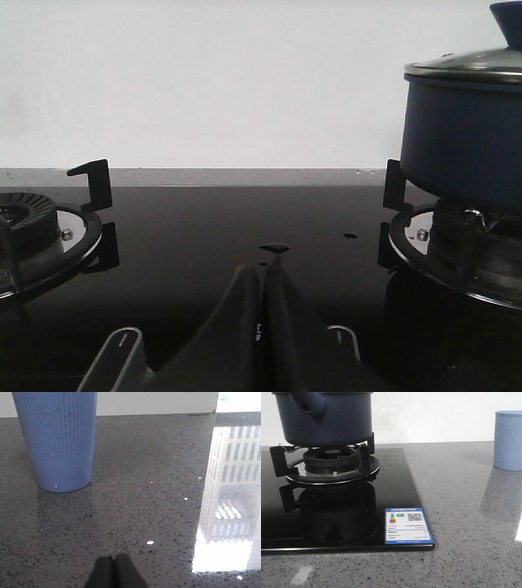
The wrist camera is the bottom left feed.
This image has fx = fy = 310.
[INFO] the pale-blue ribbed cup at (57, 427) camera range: 25.9 cm
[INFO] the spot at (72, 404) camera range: 25.3 cm
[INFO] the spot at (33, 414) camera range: 25.5 cm
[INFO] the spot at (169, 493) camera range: 30.9 cm
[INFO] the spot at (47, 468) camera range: 28.5 cm
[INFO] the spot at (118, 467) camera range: 36.4 cm
